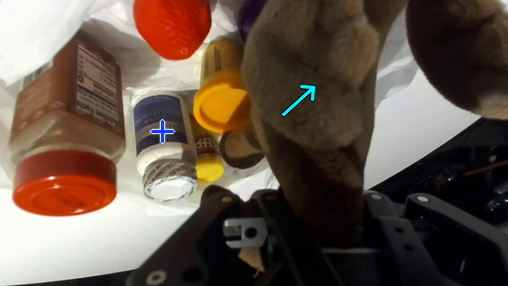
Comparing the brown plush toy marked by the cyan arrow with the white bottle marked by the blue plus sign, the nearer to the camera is the brown plush toy.
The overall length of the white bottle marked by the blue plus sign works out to 9.0 centimeters.
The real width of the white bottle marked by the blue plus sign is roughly 4.3 centimeters.
